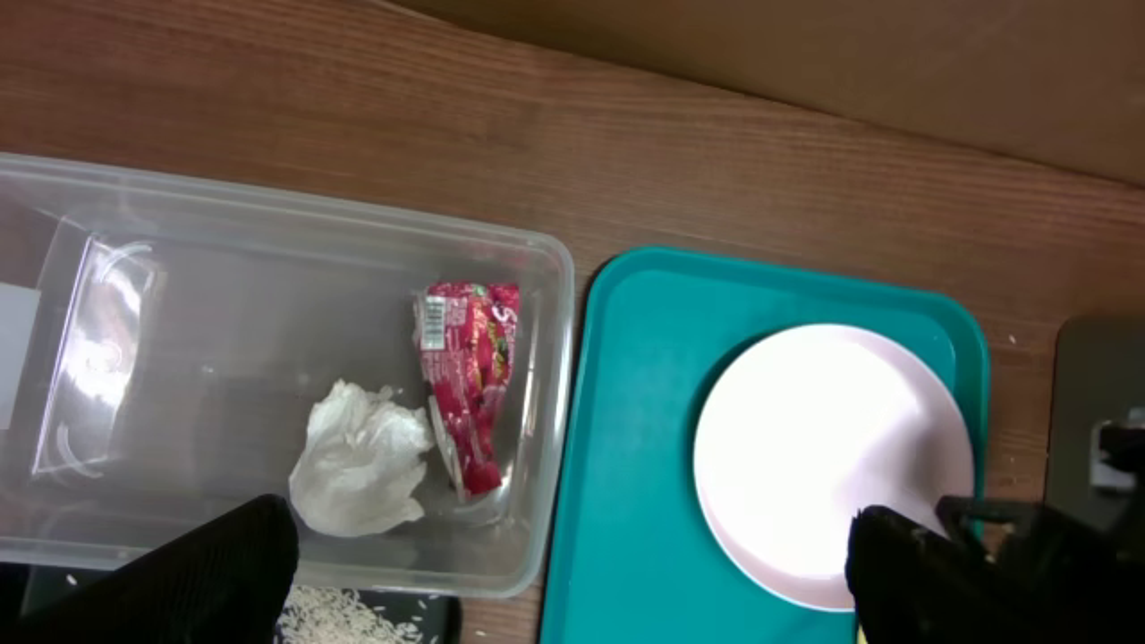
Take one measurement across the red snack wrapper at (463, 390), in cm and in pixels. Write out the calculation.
True span ~ 12.8 cm
Edge pixels: (459, 490), (468, 283)
Span in pixels = sqrt((468 - 459)**2 + (490 - 283)**2) = 207 px
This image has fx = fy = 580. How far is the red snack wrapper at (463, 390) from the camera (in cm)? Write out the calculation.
Distance from the camera = focal length * true span / span in pixels = 580 * 12.8 / 207 = 35.9 cm
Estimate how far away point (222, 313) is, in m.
0.380
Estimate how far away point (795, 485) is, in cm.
41.2
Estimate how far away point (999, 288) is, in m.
0.459
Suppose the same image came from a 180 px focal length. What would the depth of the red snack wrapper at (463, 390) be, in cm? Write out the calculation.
Distance from the camera = focal length * true span / span in pixels = 180 * 12.8 / 207 = 11.1 cm
